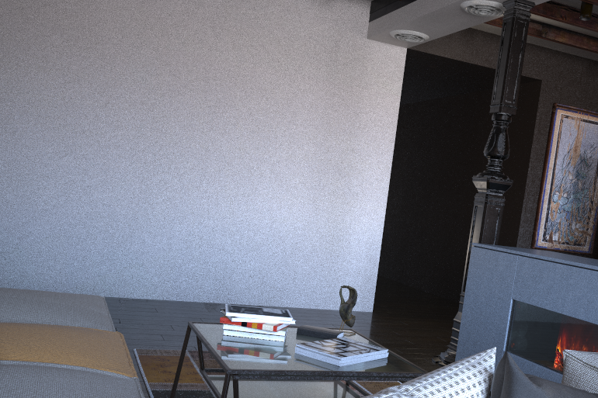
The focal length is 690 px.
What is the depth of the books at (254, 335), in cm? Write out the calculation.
Edge pixels: (223, 334), (285, 336)
True size ≈ 25.7 cm
Apparent size = sqrt((285 - 223)^2 + (336 - 334)^2) = 62 px
Depth = focal length * true size / apparent size = 690 * 25.7 / 62 = 286.0 cm
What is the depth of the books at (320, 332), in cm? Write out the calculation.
Edge pixels: (296, 329), (342, 335)
True size ≈ 20.0 cm
Apparent size = sqrt((342 - 296)^2 + (335 - 329)^2) = 46 px
Depth = focal length * true size / apparent size = 690 * 20.0 / 46 = 300.0 cm
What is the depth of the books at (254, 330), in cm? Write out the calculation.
Edge pixels: (223, 329), (285, 331)
True size ≈ 25.5 cm
Apparent size = sqrt((285 - 223)^2 + (331 - 329)^2) = 62 px
Depth = focal length * true size / apparent size = 690 * 25.5 / 62 = 283.8 cm
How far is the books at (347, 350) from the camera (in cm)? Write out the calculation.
Edge pixels: (298, 355), (385, 348)
True size ≈ 33.8 cm
Apparent size = sqrt((385 - 298)^2 + (355 - 348)^2) = 87 px
Depth = focal length * true size / apparent size = 690 * 33.8 / 87 = 268.1 cm
